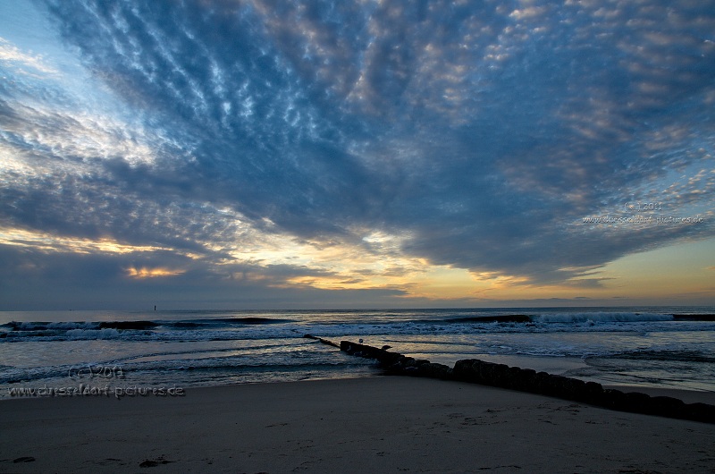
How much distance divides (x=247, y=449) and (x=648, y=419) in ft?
21.9

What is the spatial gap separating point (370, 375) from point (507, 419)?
7.32 meters

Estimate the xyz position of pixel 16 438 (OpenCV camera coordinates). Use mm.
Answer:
(-5430, 3210, 5777)

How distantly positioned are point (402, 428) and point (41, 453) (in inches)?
203

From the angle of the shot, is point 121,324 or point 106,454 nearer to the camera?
point 106,454

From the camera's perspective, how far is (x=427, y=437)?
5.20m

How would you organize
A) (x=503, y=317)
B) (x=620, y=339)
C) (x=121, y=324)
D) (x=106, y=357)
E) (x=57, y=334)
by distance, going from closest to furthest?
(x=106, y=357) → (x=620, y=339) → (x=57, y=334) → (x=121, y=324) → (x=503, y=317)

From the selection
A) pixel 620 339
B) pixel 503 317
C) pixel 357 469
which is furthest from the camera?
pixel 503 317

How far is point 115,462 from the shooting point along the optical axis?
4.55m

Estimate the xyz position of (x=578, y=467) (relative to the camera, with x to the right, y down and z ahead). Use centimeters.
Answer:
(244, 254, 400)

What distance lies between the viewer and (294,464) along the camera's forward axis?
4.23 meters

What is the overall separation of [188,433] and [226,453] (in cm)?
154

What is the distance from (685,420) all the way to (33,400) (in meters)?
13.7

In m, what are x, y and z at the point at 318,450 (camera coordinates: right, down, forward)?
(-0.51, 2.80, 4.76)

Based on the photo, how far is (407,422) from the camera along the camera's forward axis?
20.3ft

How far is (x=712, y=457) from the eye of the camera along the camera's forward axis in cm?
441

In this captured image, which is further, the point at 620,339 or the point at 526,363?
the point at 620,339

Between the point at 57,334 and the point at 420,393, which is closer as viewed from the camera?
the point at 420,393

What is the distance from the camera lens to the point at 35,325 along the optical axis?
36250 millimetres

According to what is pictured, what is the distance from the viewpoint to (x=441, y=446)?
475cm

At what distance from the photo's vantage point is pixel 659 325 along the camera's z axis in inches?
1430

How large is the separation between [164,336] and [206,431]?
25.0 metres

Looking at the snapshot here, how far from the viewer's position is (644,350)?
17.9 meters
